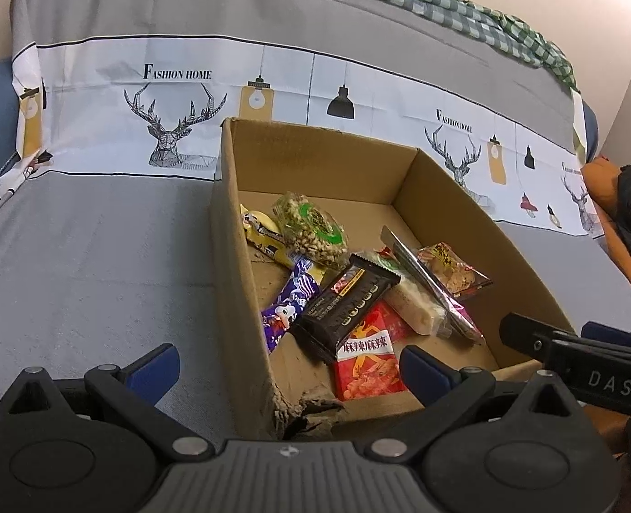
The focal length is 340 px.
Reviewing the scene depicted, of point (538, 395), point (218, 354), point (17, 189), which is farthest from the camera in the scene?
point (17, 189)

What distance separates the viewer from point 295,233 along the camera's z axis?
1.082 ft

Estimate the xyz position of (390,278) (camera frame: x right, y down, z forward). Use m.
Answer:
(0.075, 0.021, 0.332)

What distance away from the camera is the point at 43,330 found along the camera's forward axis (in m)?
0.228

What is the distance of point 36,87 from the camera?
34.9 centimetres

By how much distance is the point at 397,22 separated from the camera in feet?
1.951

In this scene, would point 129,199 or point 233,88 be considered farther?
point 233,88

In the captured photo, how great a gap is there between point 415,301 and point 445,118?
576 mm

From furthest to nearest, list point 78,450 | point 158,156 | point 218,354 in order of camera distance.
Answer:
point 158,156
point 218,354
point 78,450

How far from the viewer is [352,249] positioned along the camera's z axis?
40.8 centimetres

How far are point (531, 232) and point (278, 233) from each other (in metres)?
0.684

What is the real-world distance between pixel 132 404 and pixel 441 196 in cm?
43.5

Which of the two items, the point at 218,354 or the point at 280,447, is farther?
the point at 218,354

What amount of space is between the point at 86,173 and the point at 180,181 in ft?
0.510

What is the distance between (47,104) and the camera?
0.423 meters

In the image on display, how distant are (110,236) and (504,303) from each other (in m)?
0.454

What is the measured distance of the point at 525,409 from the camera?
0.211ft

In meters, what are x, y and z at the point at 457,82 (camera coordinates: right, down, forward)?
(0.355, -0.425, 0.698)

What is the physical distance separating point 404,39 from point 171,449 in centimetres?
79.9

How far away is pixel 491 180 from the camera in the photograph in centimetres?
76.2

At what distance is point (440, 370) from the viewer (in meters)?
0.106

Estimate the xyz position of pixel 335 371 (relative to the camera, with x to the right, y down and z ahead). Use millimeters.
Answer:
(18, 95, 269)

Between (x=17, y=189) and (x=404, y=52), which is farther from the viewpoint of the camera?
(x=404, y=52)
